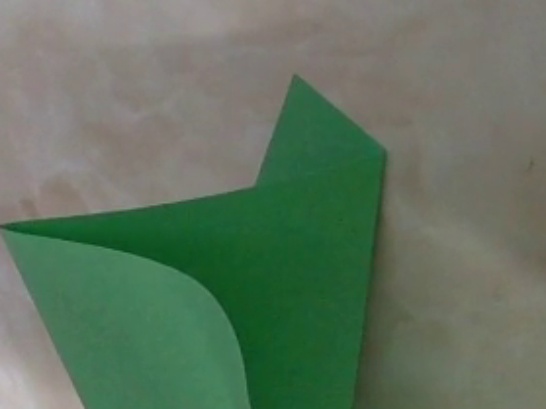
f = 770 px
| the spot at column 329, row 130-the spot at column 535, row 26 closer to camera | spot at column 535, row 26 |
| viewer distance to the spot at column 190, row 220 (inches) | 4.3 |
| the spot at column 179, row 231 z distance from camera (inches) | 4.3 |
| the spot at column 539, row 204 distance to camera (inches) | 4.0 |
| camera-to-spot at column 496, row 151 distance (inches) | 4.1 |
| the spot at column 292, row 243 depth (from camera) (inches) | 4.5 |
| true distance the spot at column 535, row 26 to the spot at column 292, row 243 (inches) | 1.8 |
